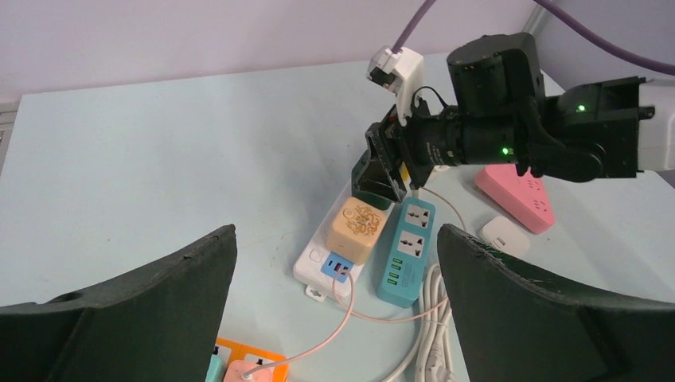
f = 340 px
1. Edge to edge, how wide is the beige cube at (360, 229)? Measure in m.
0.057
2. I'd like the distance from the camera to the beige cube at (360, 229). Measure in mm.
406
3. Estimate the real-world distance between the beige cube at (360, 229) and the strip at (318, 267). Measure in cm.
7.6
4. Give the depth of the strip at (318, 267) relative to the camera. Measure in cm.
43.2
